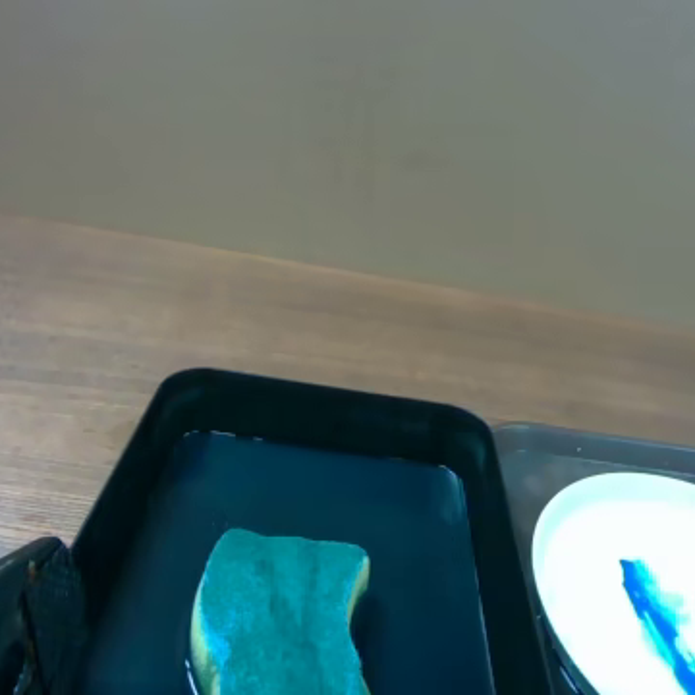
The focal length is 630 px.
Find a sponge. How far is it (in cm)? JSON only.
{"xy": [278, 609], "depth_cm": 24.1}
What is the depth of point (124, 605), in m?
0.261
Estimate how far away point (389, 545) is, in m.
0.319
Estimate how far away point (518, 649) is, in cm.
25.8
